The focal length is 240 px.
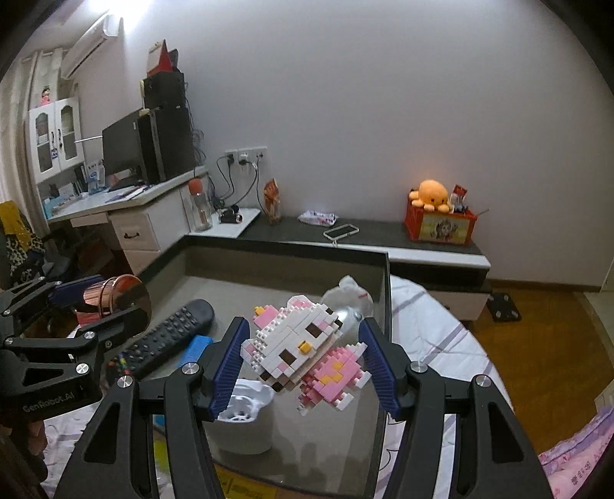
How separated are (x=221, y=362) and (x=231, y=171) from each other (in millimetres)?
1263

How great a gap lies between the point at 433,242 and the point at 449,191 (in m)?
0.316

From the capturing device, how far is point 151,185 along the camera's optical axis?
873 mm

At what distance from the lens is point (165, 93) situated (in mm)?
761

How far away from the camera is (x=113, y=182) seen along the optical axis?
4.196ft

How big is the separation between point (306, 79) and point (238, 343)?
1.161 m

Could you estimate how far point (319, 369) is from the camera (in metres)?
0.089

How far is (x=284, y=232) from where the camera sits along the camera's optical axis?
3.593 ft

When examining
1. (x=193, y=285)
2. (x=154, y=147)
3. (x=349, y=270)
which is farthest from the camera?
(x=154, y=147)

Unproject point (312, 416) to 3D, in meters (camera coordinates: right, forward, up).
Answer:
(0.008, 0.154, -0.118)

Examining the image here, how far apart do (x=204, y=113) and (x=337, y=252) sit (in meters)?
1.226

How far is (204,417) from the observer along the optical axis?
0.059 metres

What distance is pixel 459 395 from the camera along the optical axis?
58 mm

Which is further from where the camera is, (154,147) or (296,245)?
(154,147)

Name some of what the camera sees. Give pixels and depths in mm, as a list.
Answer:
- canister (115,295): 117 mm

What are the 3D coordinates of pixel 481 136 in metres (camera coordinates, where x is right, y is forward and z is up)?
(0.893, 0.799, 0.632)

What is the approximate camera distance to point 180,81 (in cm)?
81.6

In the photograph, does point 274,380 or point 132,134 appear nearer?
point 274,380
